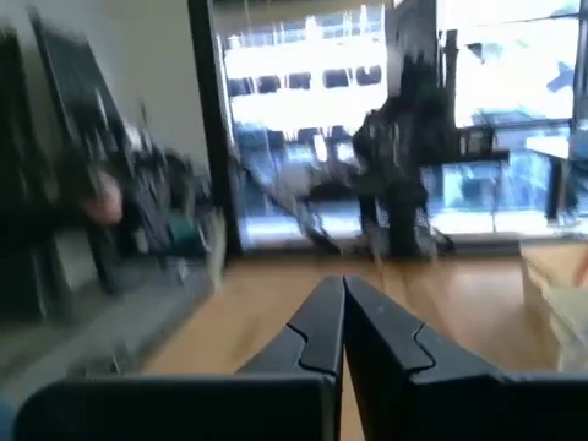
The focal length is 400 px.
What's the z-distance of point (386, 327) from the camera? 0.072 meters
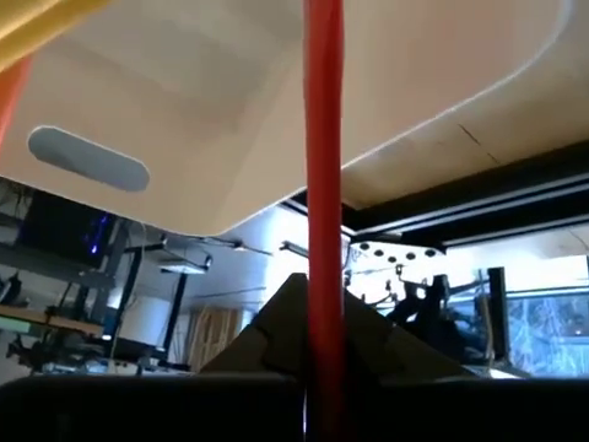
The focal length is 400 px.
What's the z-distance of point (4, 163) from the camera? 0.180 meters
